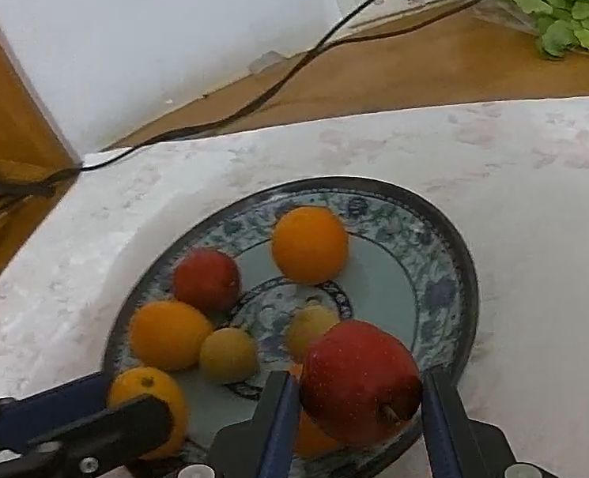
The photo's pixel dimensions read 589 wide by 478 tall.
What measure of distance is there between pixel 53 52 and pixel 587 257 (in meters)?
0.50

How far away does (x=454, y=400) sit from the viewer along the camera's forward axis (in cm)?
9.9

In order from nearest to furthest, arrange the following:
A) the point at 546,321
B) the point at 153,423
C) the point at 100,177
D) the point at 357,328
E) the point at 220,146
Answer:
the point at 357,328 → the point at 153,423 → the point at 546,321 → the point at 220,146 → the point at 100,177

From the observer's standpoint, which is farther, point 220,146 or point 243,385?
point 220,146

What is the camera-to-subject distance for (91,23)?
1.424 ft

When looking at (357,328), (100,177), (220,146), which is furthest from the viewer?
(100,177)

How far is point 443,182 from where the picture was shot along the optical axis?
254 mm

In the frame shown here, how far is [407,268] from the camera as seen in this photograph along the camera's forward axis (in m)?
0.21

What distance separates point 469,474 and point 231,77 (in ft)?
1.60

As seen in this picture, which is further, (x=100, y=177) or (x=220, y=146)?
(x=100, y=177)

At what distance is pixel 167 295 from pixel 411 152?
164mm

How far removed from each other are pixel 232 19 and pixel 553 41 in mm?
310

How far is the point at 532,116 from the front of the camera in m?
0.27

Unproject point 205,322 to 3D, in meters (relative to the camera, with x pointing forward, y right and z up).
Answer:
(0.211, -0.040, -0.036)

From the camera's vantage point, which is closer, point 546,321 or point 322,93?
point 546,321

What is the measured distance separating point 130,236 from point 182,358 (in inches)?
6.10

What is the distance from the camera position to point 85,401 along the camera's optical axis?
173mm

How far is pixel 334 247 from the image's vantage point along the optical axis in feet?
0.69

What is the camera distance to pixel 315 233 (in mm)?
212

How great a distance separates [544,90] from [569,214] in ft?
0.45

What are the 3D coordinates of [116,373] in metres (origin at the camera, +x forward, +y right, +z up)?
(0.218, -0.087, -0.063)

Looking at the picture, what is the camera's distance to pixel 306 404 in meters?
0.12

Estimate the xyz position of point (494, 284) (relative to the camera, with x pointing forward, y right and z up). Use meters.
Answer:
(0.193, 0.084, -0.019)
